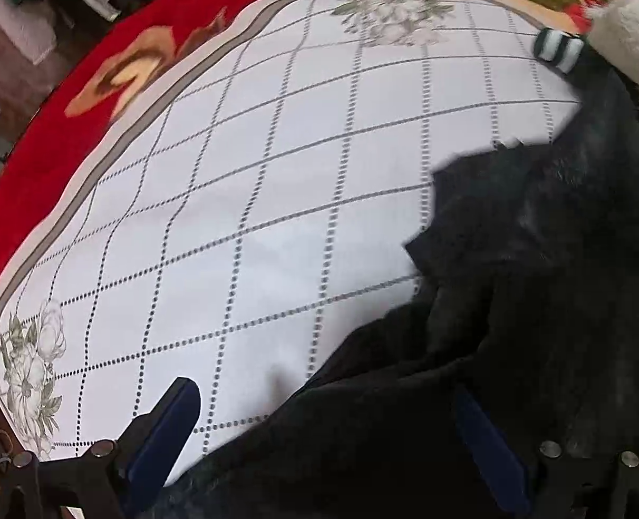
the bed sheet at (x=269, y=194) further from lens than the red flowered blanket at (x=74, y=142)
no
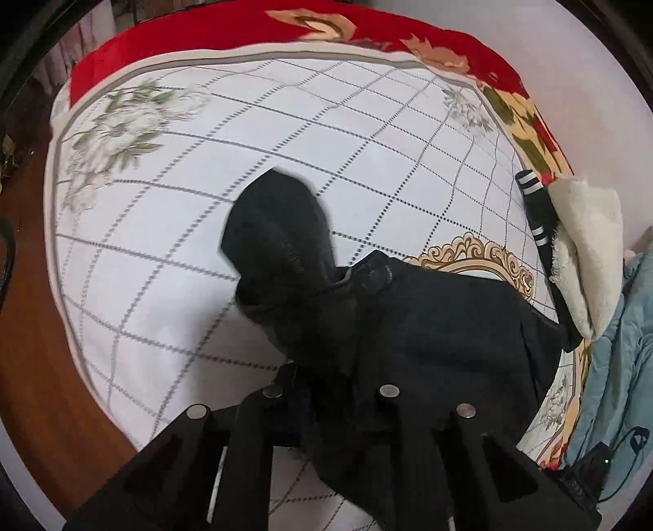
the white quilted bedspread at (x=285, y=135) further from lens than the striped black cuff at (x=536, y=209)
no
